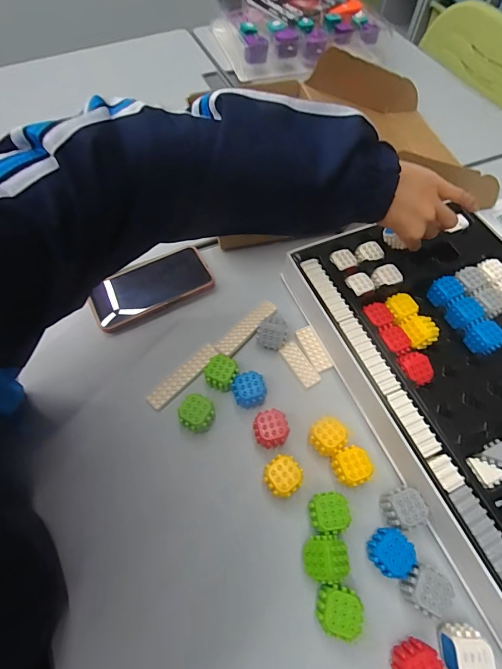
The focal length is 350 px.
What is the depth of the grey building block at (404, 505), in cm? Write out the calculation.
Edges: (383, 516), (424, 501)
Actual span ~ 4.3 cm
Span in the image = sqrt((424 - 383)**2 + (516 - 501)**2) = 44 px
Depth = focal length * actual span / span in the image = 350 * 4.3 / 44 = 34.2 cm
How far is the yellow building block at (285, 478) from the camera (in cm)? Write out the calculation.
Edges: (282, 454), (282, 498)
Actual span ~ 4.6 cm
Span in the image = 498 - 454 = 44 px
Depth = focal length * actual span / span in the image = 350 * 4.6 / 44 = 36.6 cm
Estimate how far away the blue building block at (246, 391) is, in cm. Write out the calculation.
Edges: (249, 370), (249, 408)
Actual span ~ 4.5 cm
Span in the image = 408 - 370 = 38 px
Depth = focal length * actual span / span in the image = 350 * 4.5 / 38 = 41.4 cm
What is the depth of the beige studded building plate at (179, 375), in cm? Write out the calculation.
Edges: (150, 406), (216, 348)
Actual span ~ 10.8 cm
Span in the image = sqrt((216 - 150)**2 + (406 - 348)**2) = 88 px
Depth = focal length * actual span / span in the image = 350 * 10.8 / 88 = 43.0 cm
